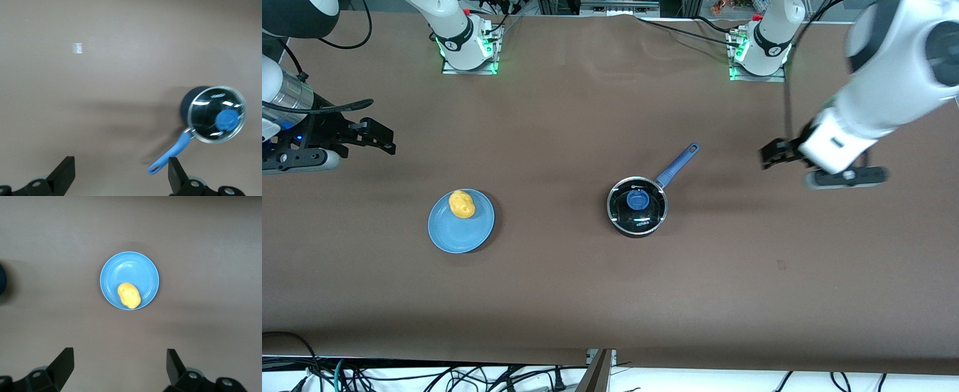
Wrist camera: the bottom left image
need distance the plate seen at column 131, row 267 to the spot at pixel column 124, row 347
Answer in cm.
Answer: 30.0 centimetres
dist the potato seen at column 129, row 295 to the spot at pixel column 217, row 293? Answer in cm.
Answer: 31.4 centimetres
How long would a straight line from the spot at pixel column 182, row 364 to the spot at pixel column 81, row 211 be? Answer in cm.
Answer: 56.2 centimetres
